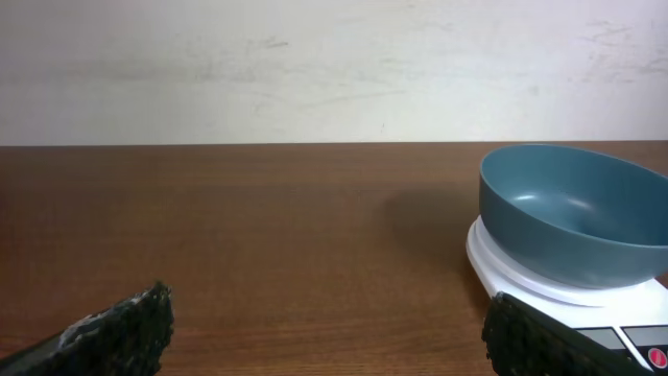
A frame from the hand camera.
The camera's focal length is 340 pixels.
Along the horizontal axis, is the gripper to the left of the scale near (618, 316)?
yep
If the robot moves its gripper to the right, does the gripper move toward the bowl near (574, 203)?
yep
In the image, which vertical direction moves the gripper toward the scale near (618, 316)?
down
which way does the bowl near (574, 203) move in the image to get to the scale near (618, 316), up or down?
down
